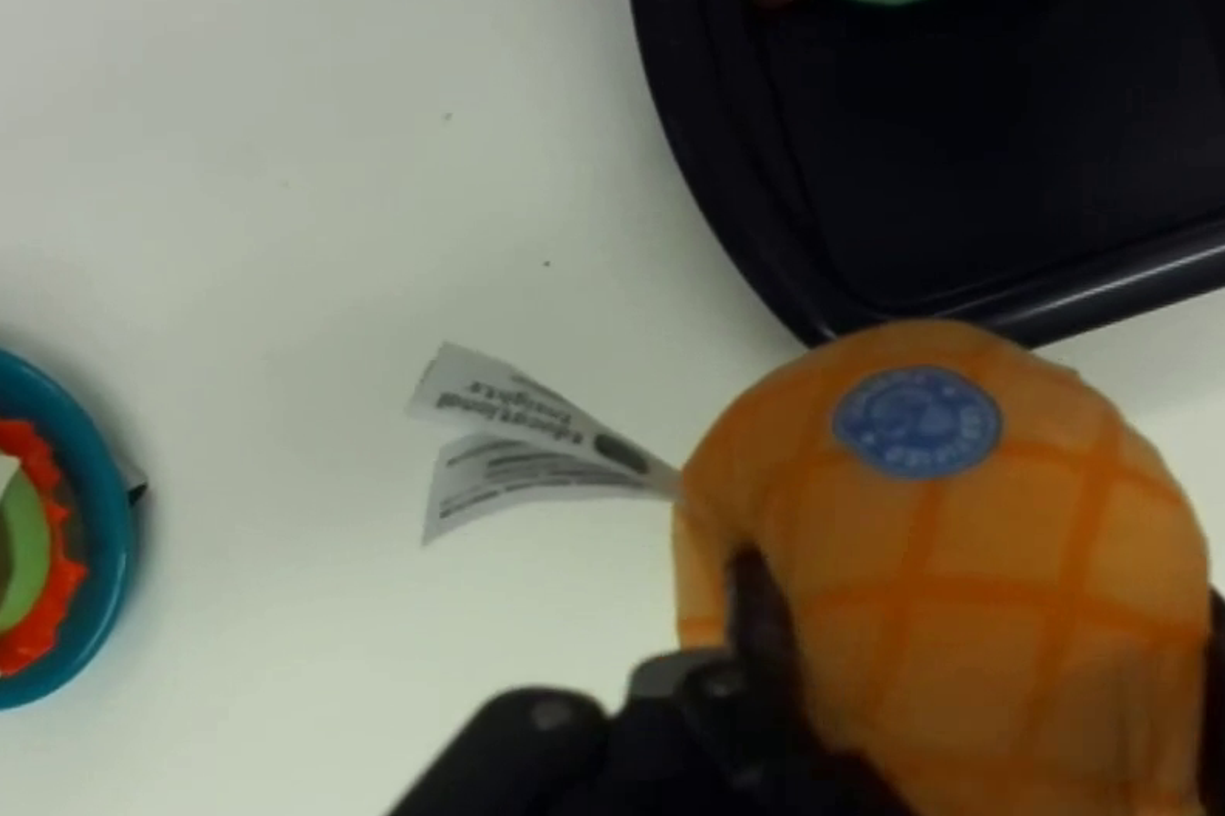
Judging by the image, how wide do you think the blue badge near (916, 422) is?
22mm.

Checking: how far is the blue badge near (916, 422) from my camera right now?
152mm.

